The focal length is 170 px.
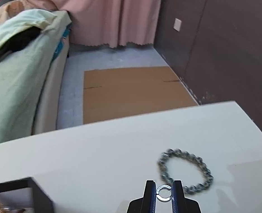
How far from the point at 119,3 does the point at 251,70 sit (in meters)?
1.130

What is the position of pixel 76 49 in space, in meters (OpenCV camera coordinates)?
(-0.529, -0.561, 1.554)

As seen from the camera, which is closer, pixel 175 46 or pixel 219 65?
pixel 219 65

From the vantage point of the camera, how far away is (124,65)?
4.441 ft

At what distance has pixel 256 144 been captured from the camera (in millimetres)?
222

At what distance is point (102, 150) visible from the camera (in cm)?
21.1

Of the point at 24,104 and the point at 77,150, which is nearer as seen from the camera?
the point at 77,150

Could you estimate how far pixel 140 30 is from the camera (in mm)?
1478

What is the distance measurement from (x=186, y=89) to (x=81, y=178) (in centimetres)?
105.5

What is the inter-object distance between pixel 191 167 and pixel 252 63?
63.2 cm

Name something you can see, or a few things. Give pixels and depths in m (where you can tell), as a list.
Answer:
- dark wall [259, 39]: 0.521 m
- small silver ring [163, 193]
- white table [94, 159]: 0.199 m

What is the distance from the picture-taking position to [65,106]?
3.131 ft

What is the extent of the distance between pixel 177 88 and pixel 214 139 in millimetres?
934

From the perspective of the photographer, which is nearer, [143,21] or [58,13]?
[58,13]

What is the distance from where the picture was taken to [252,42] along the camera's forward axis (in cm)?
55.8

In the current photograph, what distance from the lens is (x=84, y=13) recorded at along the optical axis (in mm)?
1243

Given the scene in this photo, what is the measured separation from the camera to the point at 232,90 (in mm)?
716

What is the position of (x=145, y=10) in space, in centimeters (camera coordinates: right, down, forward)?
(8.2, -84.5, 134.1)
